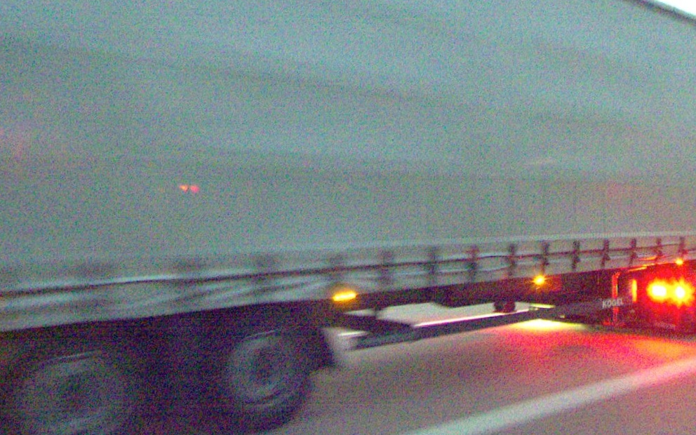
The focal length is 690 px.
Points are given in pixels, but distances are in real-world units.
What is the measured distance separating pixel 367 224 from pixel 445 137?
1126 millimetres

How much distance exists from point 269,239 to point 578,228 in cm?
374

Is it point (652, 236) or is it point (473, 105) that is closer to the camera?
point (473, 105)

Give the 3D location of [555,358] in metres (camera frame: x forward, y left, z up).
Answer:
(7.23, -2.18, -1.43)

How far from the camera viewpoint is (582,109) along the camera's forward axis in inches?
287

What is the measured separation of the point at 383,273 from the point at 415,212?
1.87 feet

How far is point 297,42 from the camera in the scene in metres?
4.94

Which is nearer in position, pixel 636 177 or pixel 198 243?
pixel 198 243

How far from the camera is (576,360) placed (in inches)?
285

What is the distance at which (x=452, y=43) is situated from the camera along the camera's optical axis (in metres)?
5.95

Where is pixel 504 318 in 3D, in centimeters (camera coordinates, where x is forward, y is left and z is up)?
(646, -147, -91)

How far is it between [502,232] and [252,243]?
2.63 metres

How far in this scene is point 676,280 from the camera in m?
8.50

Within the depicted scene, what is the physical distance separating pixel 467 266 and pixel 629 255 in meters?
2.73

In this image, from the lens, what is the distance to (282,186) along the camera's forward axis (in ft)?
16.0

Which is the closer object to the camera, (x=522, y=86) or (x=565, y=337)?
(x=522, y=86)

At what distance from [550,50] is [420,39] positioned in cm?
181

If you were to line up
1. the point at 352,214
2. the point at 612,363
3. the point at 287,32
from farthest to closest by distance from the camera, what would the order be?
the point at 612,363 > the point at 352,214 > the point at 287,32

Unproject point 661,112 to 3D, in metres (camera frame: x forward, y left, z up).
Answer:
(8.30, -3.81, 1.22)

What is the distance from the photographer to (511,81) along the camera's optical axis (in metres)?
6.53

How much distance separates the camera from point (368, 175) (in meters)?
5.33

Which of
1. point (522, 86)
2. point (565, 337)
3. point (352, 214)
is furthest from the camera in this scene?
point (565, 337)

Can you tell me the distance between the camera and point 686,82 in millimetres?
8630
